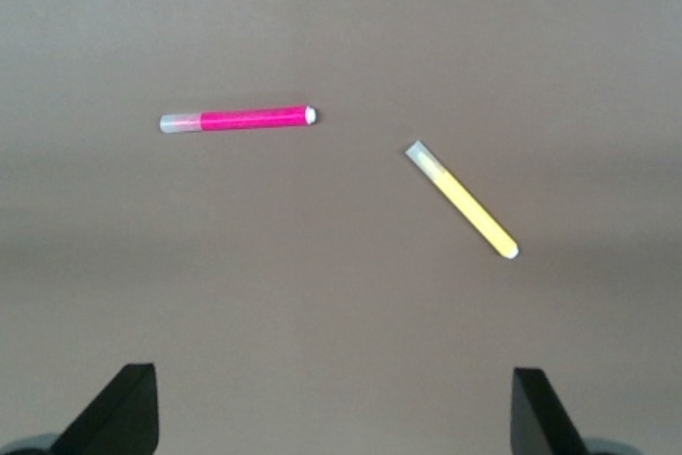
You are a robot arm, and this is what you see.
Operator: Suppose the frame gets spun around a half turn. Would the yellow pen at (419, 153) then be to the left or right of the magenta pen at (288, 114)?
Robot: Left
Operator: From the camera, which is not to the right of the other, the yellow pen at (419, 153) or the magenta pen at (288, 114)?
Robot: The magenta pen
